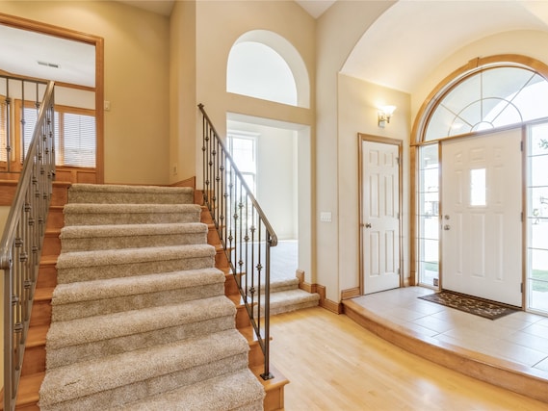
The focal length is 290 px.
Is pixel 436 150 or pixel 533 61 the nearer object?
pixel 533 61

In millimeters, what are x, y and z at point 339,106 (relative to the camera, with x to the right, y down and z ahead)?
(830, -1263, 3705)

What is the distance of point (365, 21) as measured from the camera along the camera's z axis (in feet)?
11.1

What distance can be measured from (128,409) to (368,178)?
3470mm

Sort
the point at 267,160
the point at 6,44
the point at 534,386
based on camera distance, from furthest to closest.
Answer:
the point at 267,160
the point at 6,44
the point at 534,386

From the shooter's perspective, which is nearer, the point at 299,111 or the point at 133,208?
the point at 133,208

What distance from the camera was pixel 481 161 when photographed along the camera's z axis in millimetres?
3659

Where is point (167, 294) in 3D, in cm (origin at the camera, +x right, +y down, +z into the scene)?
(-79, 66, 214)

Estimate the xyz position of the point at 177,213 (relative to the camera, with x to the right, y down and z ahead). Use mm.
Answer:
(-953, 76, 2847)

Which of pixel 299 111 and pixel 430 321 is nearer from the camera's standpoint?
pixel 430 321

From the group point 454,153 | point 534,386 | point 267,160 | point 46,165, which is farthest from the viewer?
point 267,160

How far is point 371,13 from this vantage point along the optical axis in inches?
131

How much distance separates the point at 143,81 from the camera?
4.14 m

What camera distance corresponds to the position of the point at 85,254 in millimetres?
2140

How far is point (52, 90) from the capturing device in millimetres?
2505

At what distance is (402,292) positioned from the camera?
402cm

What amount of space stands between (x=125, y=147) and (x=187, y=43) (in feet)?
5.38

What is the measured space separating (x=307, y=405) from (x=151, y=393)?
1030 millimetres

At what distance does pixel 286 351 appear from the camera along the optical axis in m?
2.70

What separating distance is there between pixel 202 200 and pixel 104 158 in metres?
1.80

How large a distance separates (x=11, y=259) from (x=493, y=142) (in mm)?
4574

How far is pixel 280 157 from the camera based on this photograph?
331 inches

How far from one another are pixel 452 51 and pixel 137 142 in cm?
449
